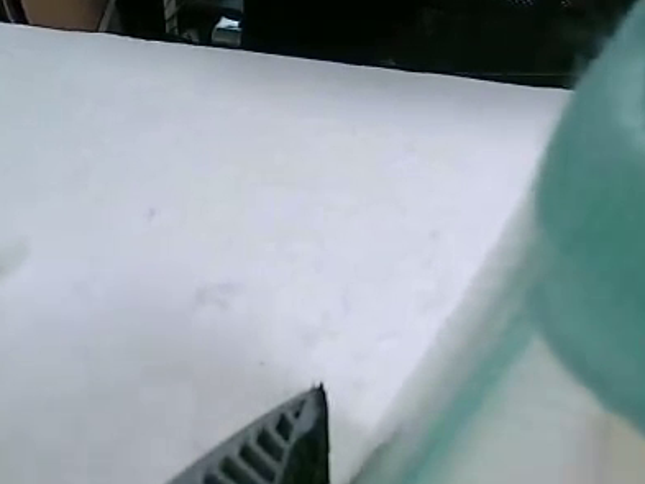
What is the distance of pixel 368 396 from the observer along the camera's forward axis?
29.2cm

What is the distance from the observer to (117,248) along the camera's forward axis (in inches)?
13.36

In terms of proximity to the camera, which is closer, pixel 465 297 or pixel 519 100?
pixel 465 297

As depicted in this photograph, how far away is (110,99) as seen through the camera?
422 millimetres

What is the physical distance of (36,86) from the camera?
42.3 cm

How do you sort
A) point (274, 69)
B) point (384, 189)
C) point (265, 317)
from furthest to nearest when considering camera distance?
point (274, 69), point (384, 189), point (265, 317)

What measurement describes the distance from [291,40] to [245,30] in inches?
2.06

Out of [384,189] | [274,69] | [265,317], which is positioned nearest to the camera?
[265,317]

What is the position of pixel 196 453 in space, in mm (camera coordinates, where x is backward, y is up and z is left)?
(-266, -75, 45)

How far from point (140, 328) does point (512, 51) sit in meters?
0.437

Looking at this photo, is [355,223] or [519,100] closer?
[355,223]

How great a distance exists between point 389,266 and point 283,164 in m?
0.089

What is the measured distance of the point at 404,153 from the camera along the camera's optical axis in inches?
16.35

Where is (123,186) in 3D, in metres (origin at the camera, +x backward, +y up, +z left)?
(-0.371, 0.027, 0.096)

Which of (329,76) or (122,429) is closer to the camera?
(122,429)

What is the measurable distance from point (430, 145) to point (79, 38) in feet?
0.728

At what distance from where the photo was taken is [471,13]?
602 millimetres

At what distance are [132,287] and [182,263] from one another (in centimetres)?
2.5

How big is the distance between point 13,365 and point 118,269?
6.0cm

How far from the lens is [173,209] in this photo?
0.362 metres

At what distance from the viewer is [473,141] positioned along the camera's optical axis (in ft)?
1.414

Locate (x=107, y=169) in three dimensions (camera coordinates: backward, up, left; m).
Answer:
(-0.379, 0.036, 0.106)

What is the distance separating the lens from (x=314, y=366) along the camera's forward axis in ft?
0.983
